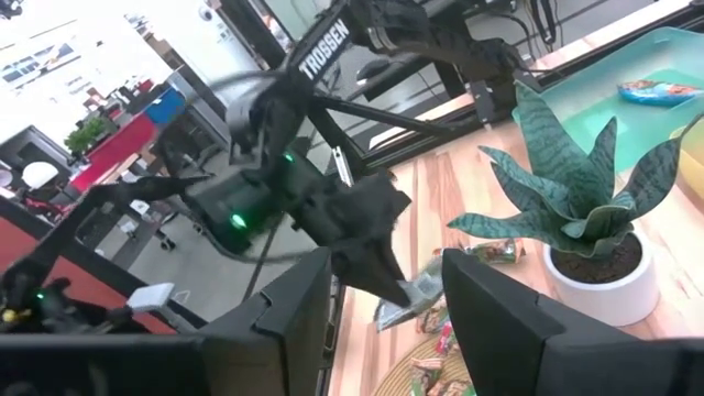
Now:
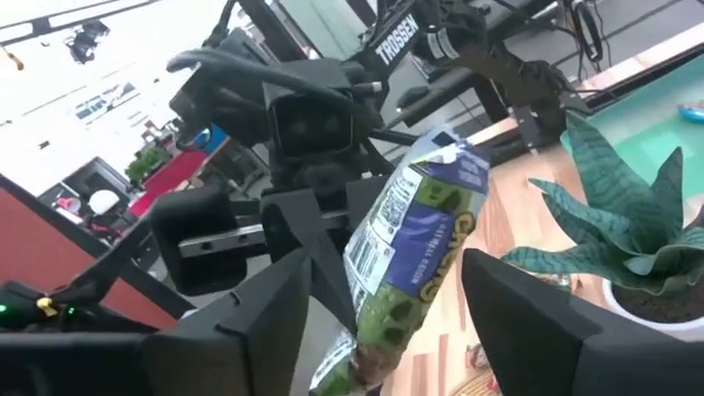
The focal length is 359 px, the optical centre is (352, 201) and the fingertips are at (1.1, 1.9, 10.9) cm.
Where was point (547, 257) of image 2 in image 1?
[492, 223]
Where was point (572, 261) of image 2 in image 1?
[515, 227]
